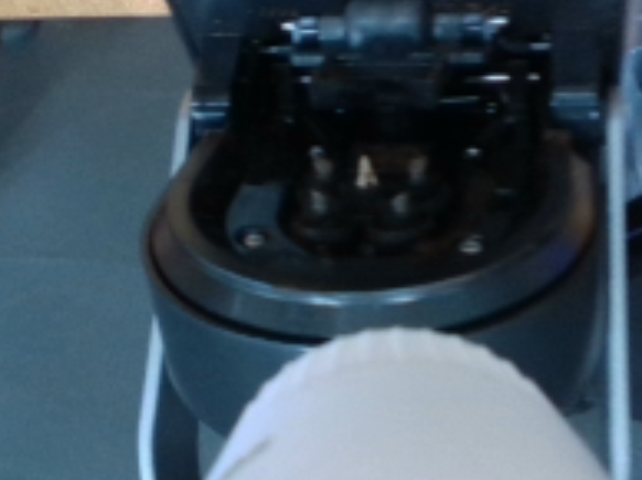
> Tell me if the surface at (110, 61) is beyond 50 cm from the camera. True or false?
True.
> Is it more than 50 cm from the camera to the surface at (163, 203)? True or false?
False.
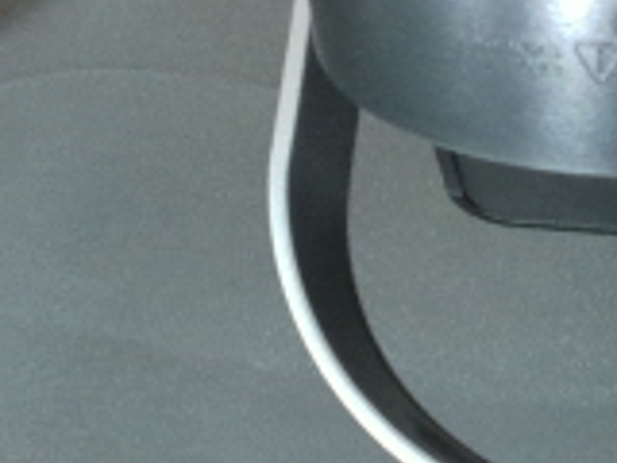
> Tell me if the surface at (202, 372) is beyond 59 cm from the camera. True or false?
False.
> Is it more than 100 cm from the camera to the surface at (248, 113)? True or false?
False.
